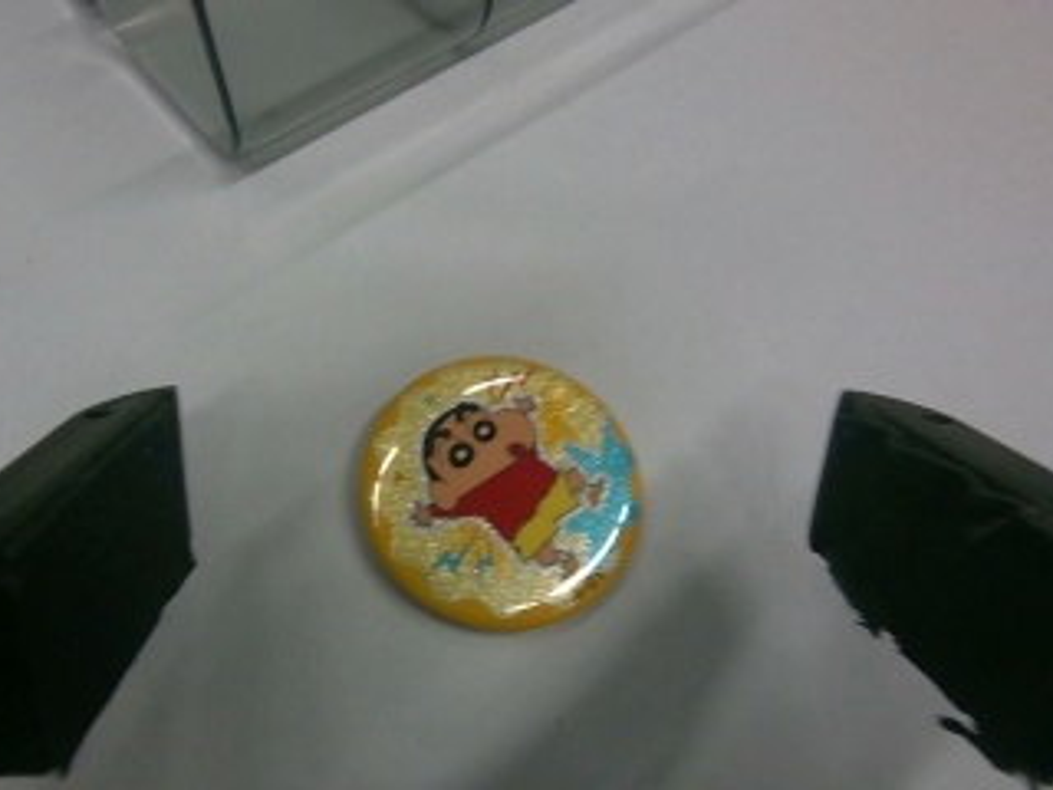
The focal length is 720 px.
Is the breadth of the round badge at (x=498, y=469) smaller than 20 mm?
no

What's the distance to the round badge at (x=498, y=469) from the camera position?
0.116 m

